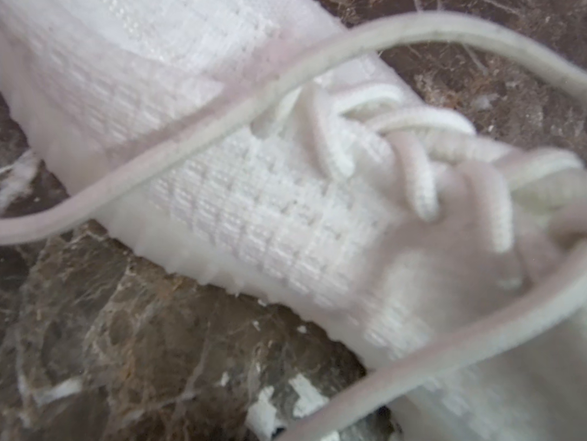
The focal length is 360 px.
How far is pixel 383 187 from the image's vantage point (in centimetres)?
7.3

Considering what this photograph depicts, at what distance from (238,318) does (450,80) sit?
130mm

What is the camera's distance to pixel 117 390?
0.295 ft

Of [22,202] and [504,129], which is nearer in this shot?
[22,202]

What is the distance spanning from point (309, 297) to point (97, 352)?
60 millimetres

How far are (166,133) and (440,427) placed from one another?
0.278 feet

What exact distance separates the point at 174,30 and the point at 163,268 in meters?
0.061

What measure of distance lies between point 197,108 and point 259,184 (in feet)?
0.062

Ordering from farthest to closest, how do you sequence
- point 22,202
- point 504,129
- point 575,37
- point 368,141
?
point 575,37, point 504,129, point 22,202, point 368,141

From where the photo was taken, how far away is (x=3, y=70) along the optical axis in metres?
0.083

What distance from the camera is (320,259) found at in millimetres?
75

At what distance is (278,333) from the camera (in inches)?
4.32

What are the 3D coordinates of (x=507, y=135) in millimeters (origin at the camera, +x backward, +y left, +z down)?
(-169, -88, -33)

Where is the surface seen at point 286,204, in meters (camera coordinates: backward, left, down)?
(-0.076, 0.002, -0.003)

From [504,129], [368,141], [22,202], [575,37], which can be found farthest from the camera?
[575,37]

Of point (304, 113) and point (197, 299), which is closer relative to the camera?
point (304, 113)

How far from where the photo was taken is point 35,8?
76 mm

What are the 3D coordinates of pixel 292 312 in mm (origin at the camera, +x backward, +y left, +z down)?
(-113, 1, 27)

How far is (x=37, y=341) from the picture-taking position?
8.6 centimetres

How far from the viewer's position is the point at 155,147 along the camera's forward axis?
7.1 centimetres

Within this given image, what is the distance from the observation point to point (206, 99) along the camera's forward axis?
0.238 ft

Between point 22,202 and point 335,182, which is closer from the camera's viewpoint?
point 335,182
